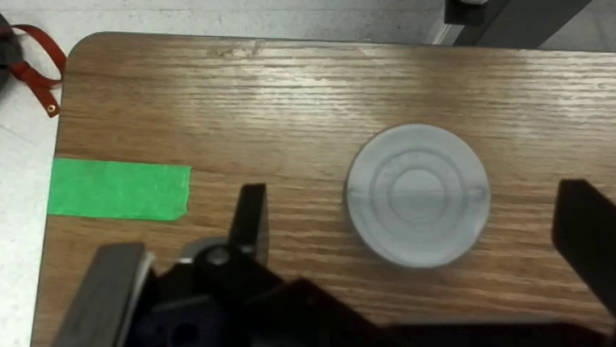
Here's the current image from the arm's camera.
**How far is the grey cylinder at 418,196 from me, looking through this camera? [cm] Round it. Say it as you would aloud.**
sixteen centimetres

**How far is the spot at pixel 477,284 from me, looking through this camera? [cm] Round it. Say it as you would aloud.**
twenty-three centimetres

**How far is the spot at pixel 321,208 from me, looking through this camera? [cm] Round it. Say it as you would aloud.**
twenty-three centimetres

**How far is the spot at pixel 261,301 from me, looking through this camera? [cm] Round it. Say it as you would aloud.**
nine centimetres

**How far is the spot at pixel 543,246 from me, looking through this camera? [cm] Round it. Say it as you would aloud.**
twenty-three centimetres

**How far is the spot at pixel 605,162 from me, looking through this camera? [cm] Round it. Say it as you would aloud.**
twenty-three centimetres

